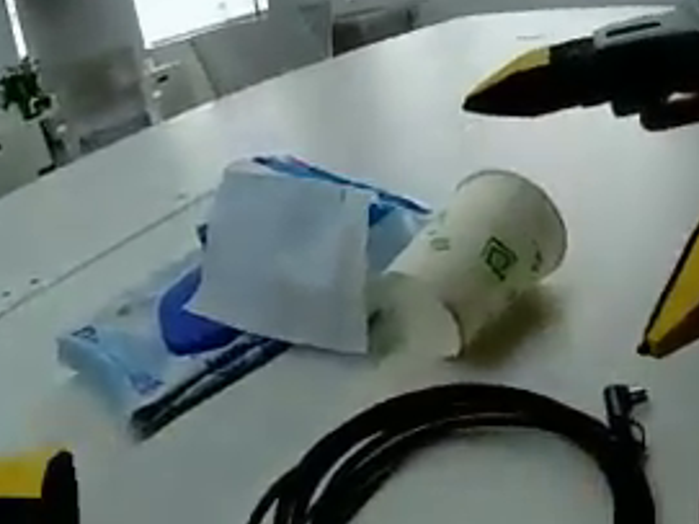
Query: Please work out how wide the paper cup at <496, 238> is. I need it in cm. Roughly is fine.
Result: 6 cm
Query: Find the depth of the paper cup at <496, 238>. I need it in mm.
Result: 255 mm
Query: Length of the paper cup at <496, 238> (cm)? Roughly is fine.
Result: 10 cm
